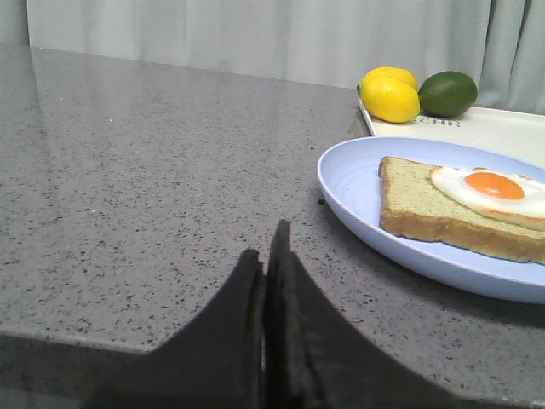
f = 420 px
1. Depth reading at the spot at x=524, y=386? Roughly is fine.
190 mm.
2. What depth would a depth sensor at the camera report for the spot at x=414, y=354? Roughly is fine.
201 mm.
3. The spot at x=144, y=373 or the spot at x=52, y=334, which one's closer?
The spot at x=144, y=373.
